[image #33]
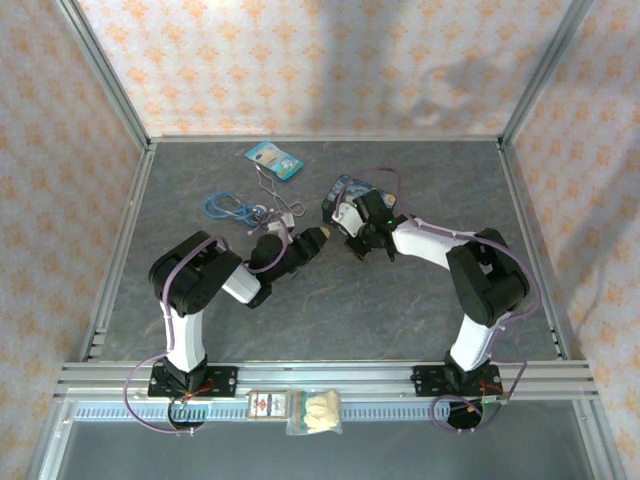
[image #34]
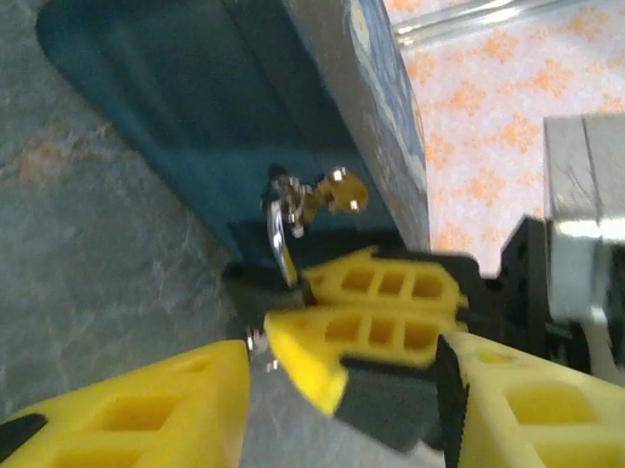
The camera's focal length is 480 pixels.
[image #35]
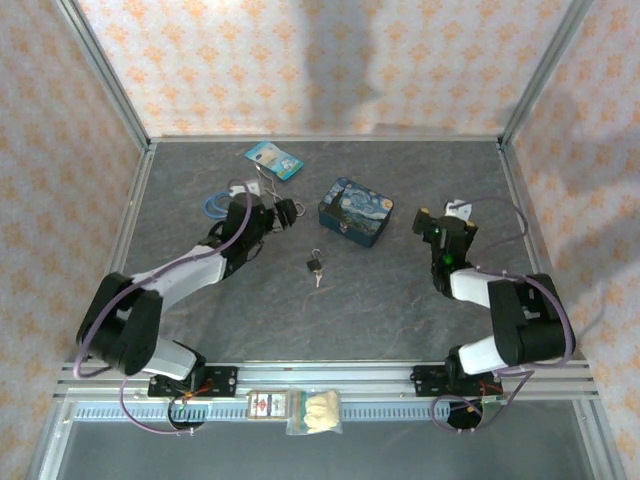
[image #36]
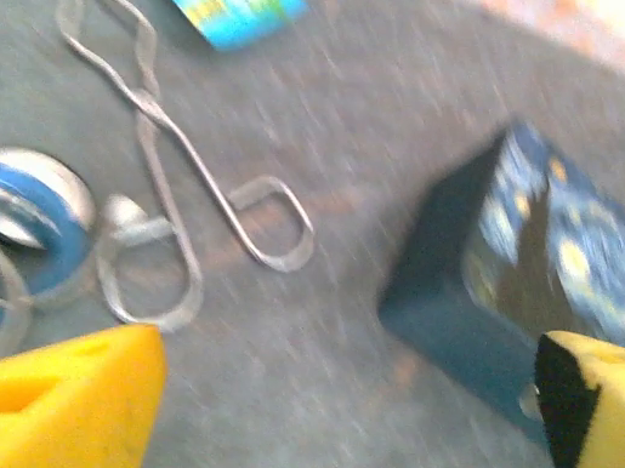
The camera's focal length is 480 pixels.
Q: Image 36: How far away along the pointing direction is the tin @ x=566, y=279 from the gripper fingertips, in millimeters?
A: 123
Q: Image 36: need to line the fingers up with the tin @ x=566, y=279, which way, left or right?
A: right
